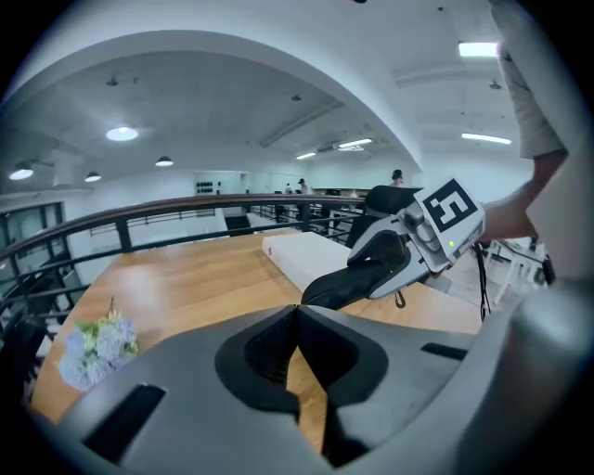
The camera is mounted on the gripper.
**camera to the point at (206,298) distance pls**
0.9 ft

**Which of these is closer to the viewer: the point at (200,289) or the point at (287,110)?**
the point at (200,289)

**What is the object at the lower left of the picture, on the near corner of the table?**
It is a bunch of pale blue flowers with some green leaves.

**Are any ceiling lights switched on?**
Yes, several ceiling lights are on.

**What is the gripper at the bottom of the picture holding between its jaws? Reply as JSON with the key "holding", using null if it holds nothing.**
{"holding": null}

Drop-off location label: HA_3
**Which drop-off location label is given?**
HA_3

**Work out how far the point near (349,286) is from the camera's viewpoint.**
0.6 ft

